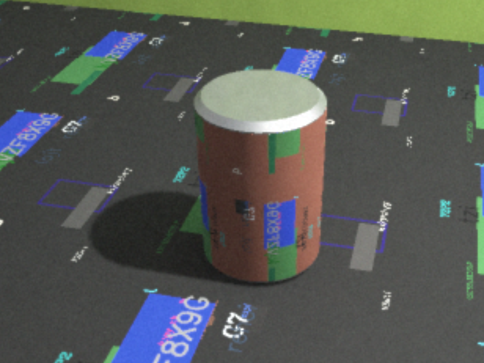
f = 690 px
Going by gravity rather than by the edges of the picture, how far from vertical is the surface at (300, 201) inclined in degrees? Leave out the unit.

0

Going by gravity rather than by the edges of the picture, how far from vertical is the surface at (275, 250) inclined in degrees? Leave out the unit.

0

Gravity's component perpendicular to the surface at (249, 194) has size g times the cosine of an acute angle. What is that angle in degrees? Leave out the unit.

90

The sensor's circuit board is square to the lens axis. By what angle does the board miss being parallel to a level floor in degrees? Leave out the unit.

57

